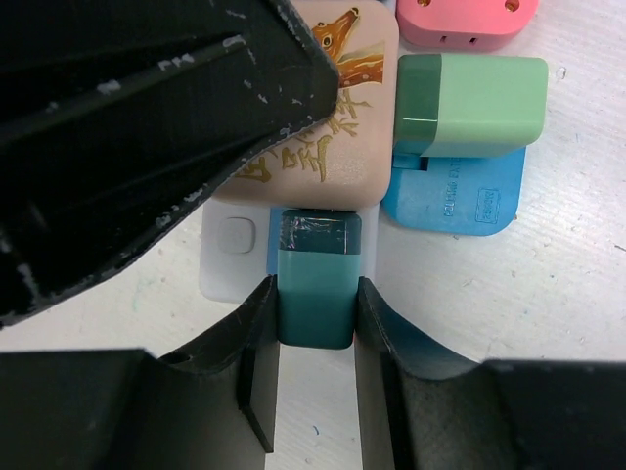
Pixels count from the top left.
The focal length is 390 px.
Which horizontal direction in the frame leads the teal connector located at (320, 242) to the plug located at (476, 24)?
Right
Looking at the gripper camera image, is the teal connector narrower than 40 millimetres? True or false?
True
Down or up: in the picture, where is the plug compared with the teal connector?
Up
